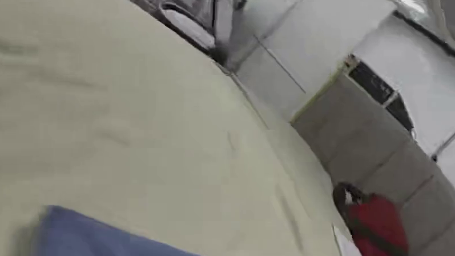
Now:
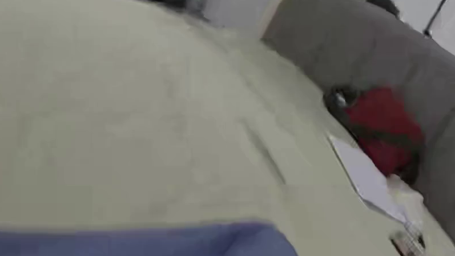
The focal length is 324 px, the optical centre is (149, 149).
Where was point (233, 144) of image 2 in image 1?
[271, 210]
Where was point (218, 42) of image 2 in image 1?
[260, 115]
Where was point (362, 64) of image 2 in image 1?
[372, 171]
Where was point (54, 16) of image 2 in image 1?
[148, 52]
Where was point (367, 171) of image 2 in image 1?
out of view
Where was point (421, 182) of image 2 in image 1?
out of view
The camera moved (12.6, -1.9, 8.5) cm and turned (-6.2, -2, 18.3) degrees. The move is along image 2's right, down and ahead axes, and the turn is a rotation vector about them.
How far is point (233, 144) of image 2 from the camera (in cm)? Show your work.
In image 1: (271, 210)
Lens distortion: too large to triangulate
Depth ≈ 44.3 cm
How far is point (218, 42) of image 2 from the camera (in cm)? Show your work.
In image 1: (260, 115)
Lens distortion: too large to triangulate
Depth ≈ 92.2 cm
